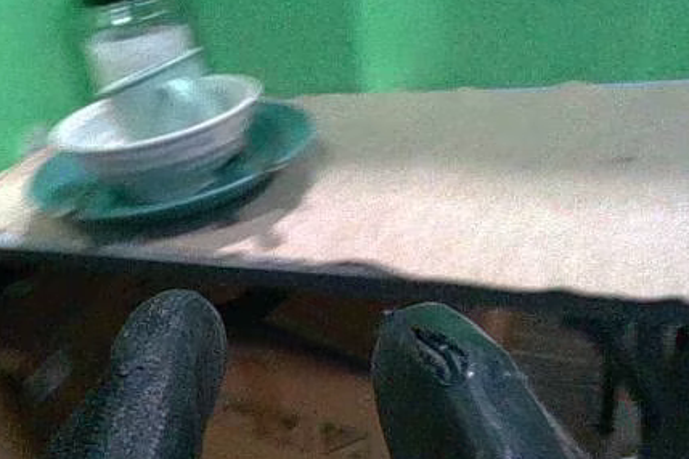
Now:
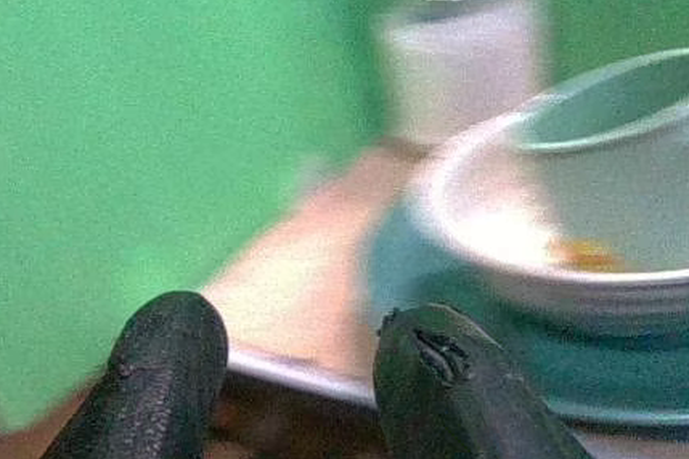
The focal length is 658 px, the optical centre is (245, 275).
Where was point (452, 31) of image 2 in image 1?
[127, 43]
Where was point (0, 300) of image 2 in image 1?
out of view
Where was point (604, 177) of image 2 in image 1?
[135, 101]
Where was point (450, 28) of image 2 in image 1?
[126, 41]
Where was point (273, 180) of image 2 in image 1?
[9, 139]
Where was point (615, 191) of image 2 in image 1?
[141, 109]
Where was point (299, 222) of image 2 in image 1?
[29, 168]
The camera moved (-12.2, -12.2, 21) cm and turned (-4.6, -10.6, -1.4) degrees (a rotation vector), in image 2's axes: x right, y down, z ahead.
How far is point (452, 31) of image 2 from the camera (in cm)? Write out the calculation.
Match in image 1: (127, 43)
Lens distortion: small
Corrected for the turn = (127, 43) rotated by (4.6, 10.6, 1.4) degrees = (255, -16)
Parallax in x = 255 − 452 = -197 px
Pixels from centre = 255 − 245 = 10 px
Depth = (focal length × move right − pixels from centre × move ahead) ÷ parallax = (658 × (-12.2) − 10 × 21) ÷ (-197) = (-8027.6 − 210) ÷ (-197) = -8237.6 ÷ (-197) = 41.8 cm
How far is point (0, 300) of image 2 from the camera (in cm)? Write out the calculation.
Match in image 1: out of view, so can't triangulate
Depth by eye ≈ 31.9 cm
